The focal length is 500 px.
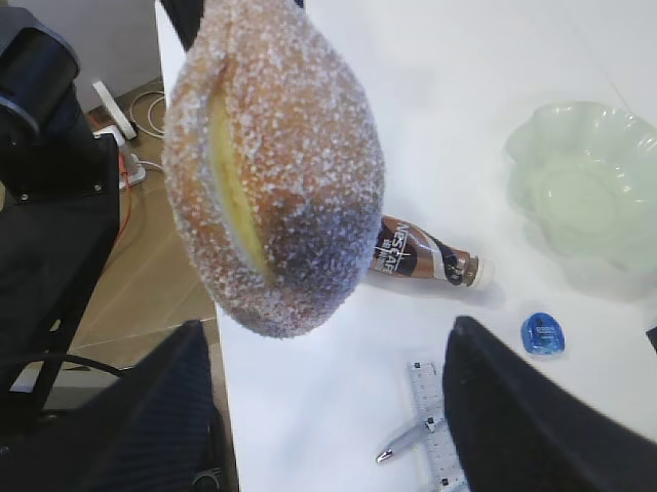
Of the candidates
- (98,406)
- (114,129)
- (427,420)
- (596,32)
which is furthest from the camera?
(114,129)

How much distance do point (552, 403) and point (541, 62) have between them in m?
0.74

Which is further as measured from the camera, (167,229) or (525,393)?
(167,229)

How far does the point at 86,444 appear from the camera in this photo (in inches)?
2.66

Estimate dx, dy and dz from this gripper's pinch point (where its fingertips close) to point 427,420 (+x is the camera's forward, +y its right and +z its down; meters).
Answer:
(0.342, 0.090, 0.152)

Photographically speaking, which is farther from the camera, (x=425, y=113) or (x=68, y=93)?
(x=425, y=113)

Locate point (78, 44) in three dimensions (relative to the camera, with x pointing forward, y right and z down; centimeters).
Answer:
(141.3, -70.1, -50.7)

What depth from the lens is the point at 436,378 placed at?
0.49 m

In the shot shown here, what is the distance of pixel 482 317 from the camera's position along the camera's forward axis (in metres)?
0.53

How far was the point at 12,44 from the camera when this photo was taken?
0.47 m

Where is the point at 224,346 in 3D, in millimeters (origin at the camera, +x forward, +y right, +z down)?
(502, -106, 120)

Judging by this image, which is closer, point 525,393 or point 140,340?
point 525,393

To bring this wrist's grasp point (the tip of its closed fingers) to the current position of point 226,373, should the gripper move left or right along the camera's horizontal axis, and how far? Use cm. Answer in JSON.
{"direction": "left", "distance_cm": 10.0}

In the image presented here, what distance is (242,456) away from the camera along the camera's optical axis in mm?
453

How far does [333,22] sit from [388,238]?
405mm

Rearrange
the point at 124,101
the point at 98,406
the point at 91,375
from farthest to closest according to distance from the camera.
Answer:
1. the point at 124,101
2. the point at 91,375
3. the point at 98,406

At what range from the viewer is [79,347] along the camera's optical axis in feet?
4.31

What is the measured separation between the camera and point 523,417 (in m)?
0.08

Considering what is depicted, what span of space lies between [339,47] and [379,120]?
0.469ft

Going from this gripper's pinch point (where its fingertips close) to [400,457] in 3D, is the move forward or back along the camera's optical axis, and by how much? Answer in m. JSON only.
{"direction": "forward", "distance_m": 0.337}

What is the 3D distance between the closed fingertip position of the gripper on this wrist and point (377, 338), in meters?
0.40

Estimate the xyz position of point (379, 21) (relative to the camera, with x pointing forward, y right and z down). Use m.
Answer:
(0.756, 0.073, -0.307)

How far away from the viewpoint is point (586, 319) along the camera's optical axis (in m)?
0.54

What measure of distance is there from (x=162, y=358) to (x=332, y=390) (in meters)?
0.41

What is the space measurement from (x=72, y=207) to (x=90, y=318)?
0.90m

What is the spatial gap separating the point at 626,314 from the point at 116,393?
57.8cm

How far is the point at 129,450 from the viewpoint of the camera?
6.8 cm
